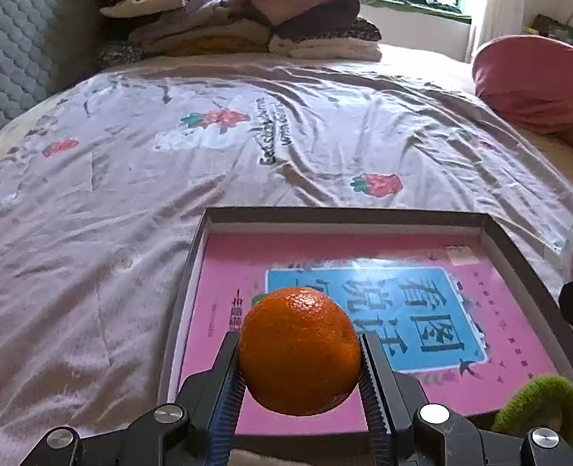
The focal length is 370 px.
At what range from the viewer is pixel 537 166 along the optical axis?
0.520 meters

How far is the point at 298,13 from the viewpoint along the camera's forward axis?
1.037 metres

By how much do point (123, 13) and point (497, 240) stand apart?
4.076 ft

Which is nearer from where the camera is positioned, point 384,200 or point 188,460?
point 188,460

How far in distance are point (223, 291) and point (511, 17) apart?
10.233 ft

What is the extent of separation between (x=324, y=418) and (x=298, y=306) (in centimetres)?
14.8

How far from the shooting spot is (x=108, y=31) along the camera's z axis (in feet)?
3.544

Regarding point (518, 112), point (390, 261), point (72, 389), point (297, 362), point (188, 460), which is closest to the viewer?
point (188, 460)

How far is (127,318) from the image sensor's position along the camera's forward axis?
0.273 m

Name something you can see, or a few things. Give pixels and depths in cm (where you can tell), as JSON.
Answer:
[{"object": "bed", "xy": [69, 207], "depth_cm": 38.9}, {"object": "single shallow tray", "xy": [532, 268]}]

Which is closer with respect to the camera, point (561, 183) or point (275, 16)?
point (561, 183)

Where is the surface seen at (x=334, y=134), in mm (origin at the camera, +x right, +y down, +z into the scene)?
(74, -156, 572)

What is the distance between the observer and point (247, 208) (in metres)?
0.361

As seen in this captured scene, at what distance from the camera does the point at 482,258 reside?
0.344 meters

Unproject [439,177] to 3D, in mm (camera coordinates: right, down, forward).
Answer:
(212, -79, 485)

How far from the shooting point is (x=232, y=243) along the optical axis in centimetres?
35.4

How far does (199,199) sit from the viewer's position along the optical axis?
412 mm

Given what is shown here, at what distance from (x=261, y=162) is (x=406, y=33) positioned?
8.722ft
